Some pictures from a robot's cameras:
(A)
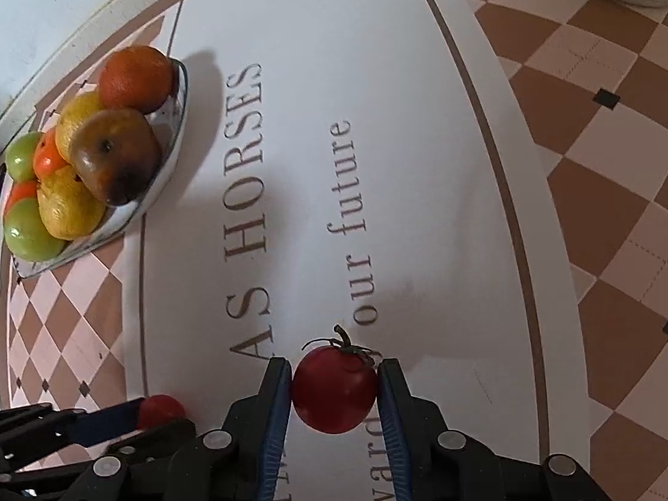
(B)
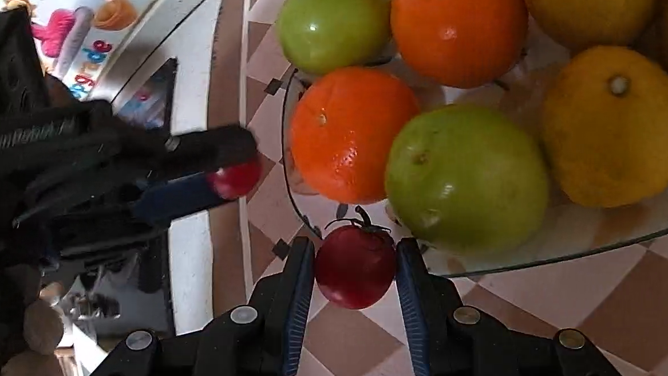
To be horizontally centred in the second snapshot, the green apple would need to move left.
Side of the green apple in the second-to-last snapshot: left.
